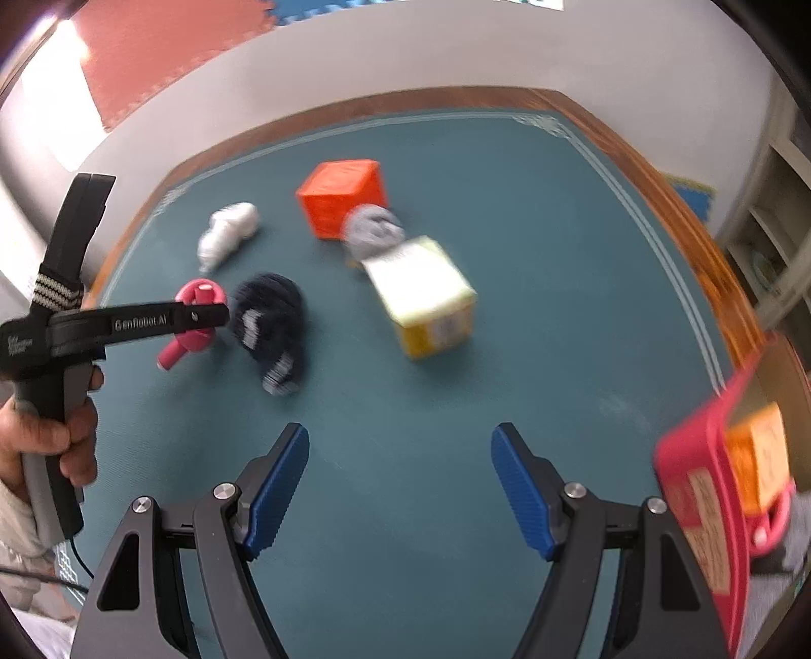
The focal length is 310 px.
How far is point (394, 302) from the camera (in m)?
0.167
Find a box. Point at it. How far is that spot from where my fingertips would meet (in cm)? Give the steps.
Where the fingertips would meet: pixel (401, 431), depth ≈ 12.9 cm
Box: pixel (429, 303), depth ≈ 16.3 cm
Forward = object depth - fingertip depth = 16.3 - 12.9 = 3.4 cm
Right of the fingertips ≈ 1.5 cm
Down from the fingertips ≈ -5.9 cm
Straight-line distance = sqrt(forward^2 + right^2 + down^2) = sqrt(3.4^2 + 1.5^2 + (-5.9)^2) = 7.0 cm
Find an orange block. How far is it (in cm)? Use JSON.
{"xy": [339, 186], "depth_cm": 22.4}
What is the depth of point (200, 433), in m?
0.198
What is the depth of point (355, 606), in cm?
13.2
